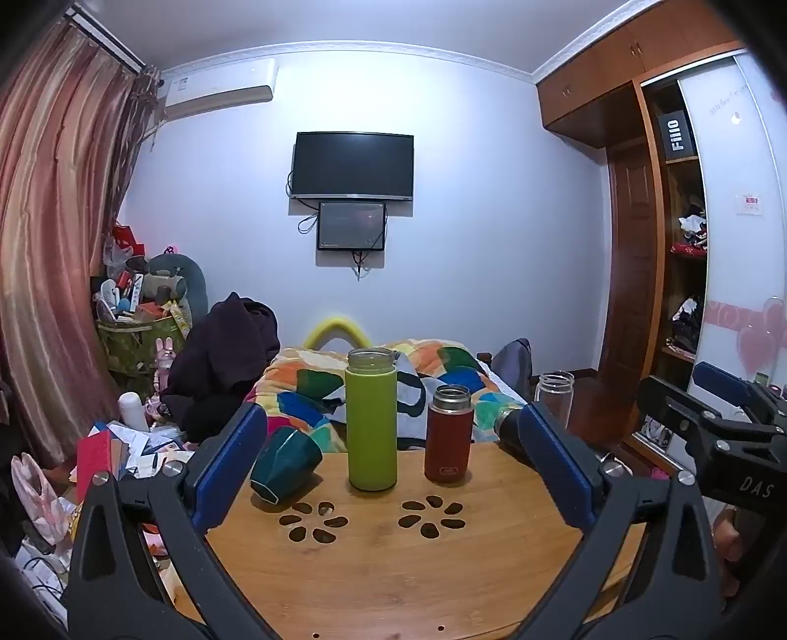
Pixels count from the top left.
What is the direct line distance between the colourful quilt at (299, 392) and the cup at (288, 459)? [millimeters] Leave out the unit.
547
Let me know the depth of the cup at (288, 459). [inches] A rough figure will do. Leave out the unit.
12
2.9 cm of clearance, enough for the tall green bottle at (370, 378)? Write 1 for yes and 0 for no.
0
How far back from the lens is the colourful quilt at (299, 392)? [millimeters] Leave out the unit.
837
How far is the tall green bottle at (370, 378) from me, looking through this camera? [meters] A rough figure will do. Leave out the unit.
0.33
